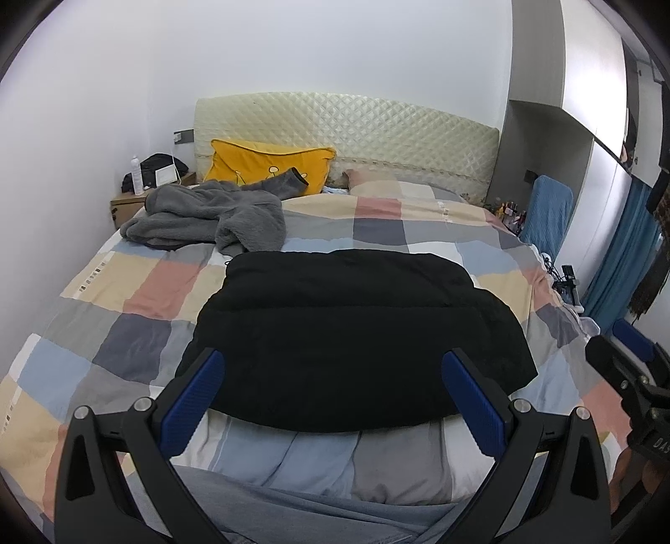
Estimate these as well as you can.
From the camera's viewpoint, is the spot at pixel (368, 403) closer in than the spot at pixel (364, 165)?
yes
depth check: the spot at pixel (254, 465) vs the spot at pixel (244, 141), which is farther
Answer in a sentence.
Comparing the spot at pixel (254, 465) with the spot at pixel (244, 141), the object at greater depth is the spot at pixel (244, 141).
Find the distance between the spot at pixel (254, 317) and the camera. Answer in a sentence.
The spot at pixel (254, 317) is at a depth of 34.0 centimeters.
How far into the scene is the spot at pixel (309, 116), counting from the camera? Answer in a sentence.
The image puts the spot at pixel (309, 116) at a depth of 113.5 centimeters.
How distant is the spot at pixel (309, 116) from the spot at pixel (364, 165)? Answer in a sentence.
The estimated distance from the spot at pixel (309, 116) to the spot at pixel (364, 165) is 39.1 centimeters.
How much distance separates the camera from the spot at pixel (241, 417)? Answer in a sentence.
The distance between the lens and the spot at pixel (241, 417) is 29.6 centimeters.
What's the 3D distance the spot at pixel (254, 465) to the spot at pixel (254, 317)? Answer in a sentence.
A straight line from the spot at pixel (254, 465) to the spot at pixel (254, 317) would be 21.8 centimeters long.
